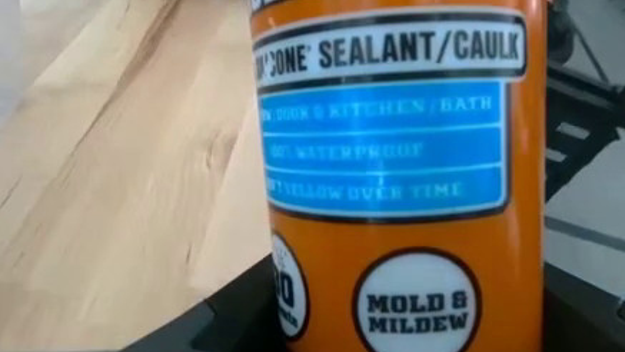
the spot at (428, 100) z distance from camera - 6.3 centimeters
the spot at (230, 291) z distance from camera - 8.0 centimeters
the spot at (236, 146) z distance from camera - 35.6 centimeters
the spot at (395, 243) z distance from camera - 6.5 centimeters
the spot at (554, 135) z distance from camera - 59.1 centimeters
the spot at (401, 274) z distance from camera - 6.6 centimeters
